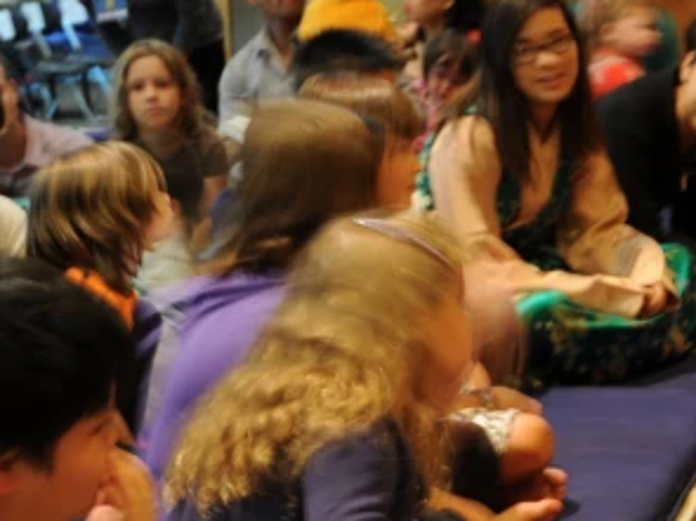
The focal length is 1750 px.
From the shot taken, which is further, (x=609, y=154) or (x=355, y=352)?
(x=609, y=154)

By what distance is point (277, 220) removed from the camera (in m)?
2.46

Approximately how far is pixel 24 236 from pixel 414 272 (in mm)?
1453

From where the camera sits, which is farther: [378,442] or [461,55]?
[461,55]

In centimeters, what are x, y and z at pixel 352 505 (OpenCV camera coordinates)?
(1, 28, 203)

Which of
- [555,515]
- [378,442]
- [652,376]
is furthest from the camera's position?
[652,376]

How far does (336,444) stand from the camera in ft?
6.70

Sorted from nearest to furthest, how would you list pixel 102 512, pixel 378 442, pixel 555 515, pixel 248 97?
pixel 102 512 → pixel 378 442 → pixel 555 515 → pixel 248 97

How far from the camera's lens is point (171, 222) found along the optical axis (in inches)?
134

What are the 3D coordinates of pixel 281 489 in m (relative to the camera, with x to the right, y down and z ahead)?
(-0.08, 0.27, 2.09)

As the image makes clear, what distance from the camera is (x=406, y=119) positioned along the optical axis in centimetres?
333

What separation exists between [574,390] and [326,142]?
156cm

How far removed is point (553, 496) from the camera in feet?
10.1

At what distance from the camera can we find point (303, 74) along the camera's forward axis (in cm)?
423

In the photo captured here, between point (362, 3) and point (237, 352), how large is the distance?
3.20 meters

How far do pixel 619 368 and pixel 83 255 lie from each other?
1.39 m

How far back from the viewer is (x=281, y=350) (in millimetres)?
2126

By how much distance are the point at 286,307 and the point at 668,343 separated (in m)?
2.01

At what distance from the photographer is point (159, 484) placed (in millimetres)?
2271

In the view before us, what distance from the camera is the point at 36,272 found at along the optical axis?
61.8 inches

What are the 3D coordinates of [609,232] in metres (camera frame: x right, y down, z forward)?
(0.62, -0.07, 4.10)

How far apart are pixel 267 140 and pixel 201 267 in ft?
0.68
